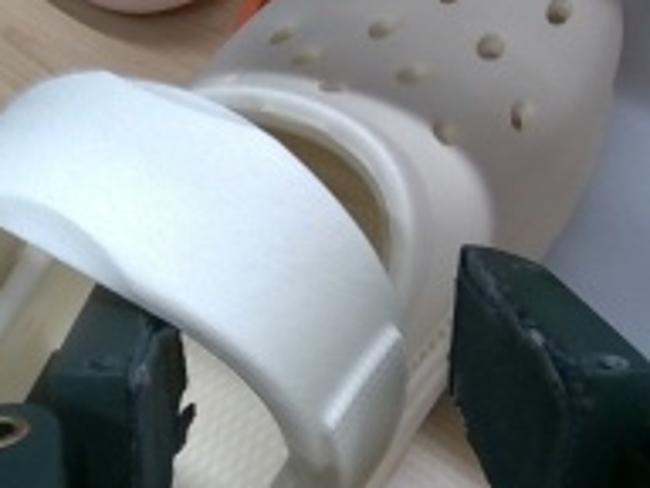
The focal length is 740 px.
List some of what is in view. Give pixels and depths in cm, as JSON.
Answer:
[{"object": "cream clog", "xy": [306, 201], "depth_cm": 9.6}]

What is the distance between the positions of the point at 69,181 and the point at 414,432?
0.136 m

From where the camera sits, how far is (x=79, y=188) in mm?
91

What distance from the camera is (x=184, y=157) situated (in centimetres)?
9.5

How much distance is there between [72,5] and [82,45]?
27mm

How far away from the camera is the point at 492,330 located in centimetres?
9.1

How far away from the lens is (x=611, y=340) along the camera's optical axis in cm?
8.0

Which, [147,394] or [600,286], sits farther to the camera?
[600,286]

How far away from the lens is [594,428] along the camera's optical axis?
7.5 centimetres

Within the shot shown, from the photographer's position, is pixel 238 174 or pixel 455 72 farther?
pixel 455 72

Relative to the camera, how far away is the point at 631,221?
238 mm

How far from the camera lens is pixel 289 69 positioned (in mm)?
172

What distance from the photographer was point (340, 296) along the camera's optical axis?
0.095m

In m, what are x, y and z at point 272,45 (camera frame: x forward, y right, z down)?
(0.180, -0.013, -0.048)

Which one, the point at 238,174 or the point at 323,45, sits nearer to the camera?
the point at 238,174

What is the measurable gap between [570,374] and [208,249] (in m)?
0.043

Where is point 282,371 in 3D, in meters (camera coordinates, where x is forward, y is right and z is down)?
(0.088, -0.005, 0.015)
